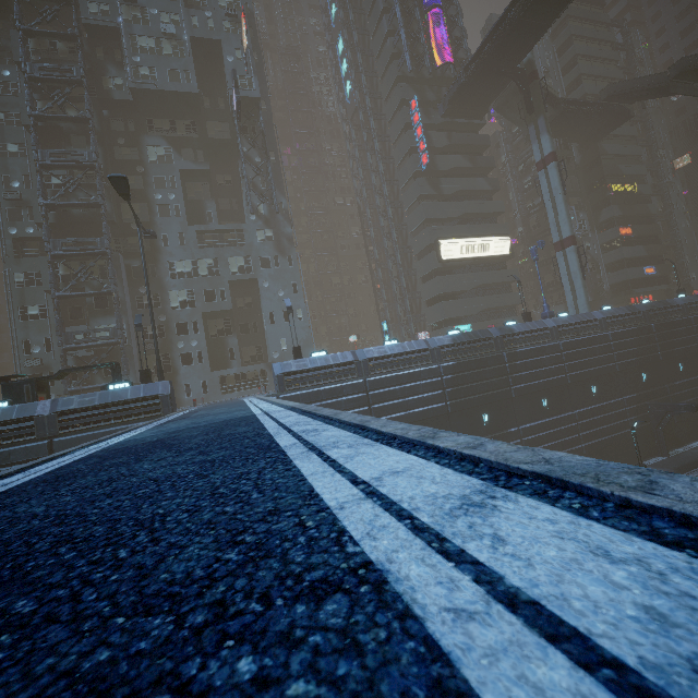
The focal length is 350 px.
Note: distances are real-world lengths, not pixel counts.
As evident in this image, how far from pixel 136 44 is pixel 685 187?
84.6 m

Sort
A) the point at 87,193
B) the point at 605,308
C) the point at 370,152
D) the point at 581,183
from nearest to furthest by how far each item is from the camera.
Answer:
1. the point at 87,193
2. the point at 605,308
3. the point at 370,152
4. the point at 581,183

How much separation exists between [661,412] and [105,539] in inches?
1631

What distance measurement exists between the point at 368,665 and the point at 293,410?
22.4 feet

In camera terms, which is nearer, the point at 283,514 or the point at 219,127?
the point at 283,514

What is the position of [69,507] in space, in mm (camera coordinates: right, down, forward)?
(-1952, 1107, 2436)

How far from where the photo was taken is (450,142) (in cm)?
4341

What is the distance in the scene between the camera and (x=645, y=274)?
159 ft

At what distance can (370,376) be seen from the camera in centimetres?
2464

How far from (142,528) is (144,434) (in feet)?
23.6

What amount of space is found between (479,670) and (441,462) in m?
1.41

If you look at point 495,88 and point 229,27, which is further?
point 495,88

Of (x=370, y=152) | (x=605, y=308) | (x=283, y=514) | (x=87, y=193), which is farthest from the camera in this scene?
(x=370, y=152)

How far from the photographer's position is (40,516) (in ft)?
7.68

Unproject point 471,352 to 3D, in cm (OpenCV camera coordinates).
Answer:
(974, 30, 2772)

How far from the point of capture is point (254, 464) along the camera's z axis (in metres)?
2.76

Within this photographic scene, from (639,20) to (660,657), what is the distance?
101 meters

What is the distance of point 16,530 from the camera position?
2107 mm

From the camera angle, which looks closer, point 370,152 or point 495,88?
point 495,88

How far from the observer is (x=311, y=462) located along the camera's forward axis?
8.06ft

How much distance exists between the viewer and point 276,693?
68 centimetres

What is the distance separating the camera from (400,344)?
26.3 meters

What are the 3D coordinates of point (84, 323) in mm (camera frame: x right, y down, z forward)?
(-24937, -2417, 32906)
